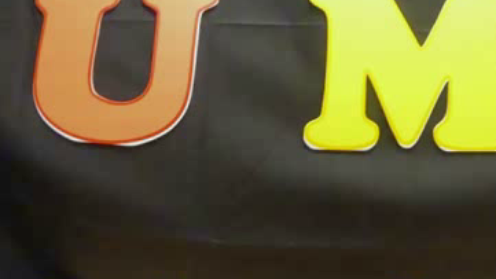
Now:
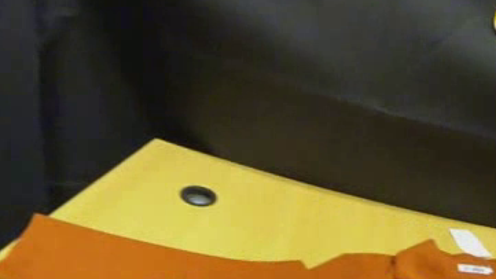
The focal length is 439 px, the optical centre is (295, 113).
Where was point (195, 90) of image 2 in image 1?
[61, 242]
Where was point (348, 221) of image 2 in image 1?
out of view
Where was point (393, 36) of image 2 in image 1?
[209, 171]
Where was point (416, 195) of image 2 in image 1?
out of view
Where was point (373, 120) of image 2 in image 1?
[214, 250]
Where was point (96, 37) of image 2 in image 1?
out of view
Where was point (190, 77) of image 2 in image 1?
[53, 232]
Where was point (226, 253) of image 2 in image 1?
out of view
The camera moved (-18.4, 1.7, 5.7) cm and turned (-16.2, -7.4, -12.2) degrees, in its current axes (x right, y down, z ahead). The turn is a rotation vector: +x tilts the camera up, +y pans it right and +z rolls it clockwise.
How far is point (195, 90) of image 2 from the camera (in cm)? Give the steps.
In image 1: (61, 242)
Lens distortion: too large to triangulate
Estimated depth ≈ 68.6 cm
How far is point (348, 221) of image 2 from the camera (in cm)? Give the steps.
In image 1: out of view, so can't triangulate
Estimated depth ≈ 62.7 cm
